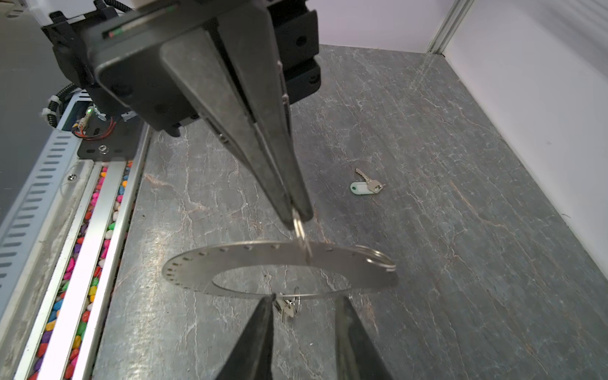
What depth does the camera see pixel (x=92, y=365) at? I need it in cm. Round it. Approximately 26 cm.
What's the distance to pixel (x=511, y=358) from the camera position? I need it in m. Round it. Approximately 0.32 m.
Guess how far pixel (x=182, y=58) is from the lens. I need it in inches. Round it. Its depth is about 4 in.
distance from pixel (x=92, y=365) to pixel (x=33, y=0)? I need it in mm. My estimate is 361 mm.
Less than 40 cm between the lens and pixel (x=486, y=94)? No
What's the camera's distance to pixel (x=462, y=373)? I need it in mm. 304 mm from the camera.
